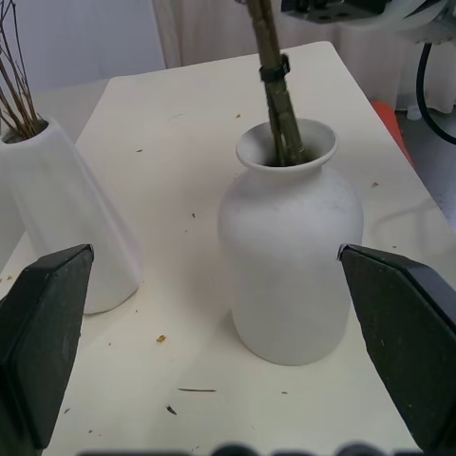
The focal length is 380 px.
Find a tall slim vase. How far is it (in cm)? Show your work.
Position in the image: (70, 229)
Opposite edges: (31, 241), (104, 193)
Size in the image = √((104 − 31)² + (241 − 193)²) = 87 px
Actual size ≈ 6.1 cm
Depth = focal length × actual size / size in the image = 380 × 6.1 / 87 = 26.6 cm
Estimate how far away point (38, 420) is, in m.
0.067
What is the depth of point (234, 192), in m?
0.201
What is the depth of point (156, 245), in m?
0.327
